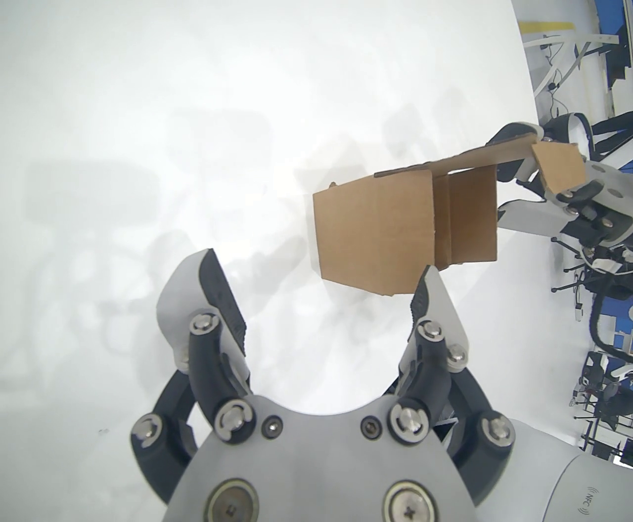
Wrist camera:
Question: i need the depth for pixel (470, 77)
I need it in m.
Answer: 0.328 meters

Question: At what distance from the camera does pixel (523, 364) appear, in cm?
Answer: 229.9 centimeters

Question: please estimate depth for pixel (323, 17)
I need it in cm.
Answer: 20.0 centimeters

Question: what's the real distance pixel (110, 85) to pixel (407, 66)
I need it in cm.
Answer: 28.4 centimeters

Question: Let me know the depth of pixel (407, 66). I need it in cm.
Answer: 25.9 centimeters

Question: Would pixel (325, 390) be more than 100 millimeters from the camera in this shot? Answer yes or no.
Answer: Yes

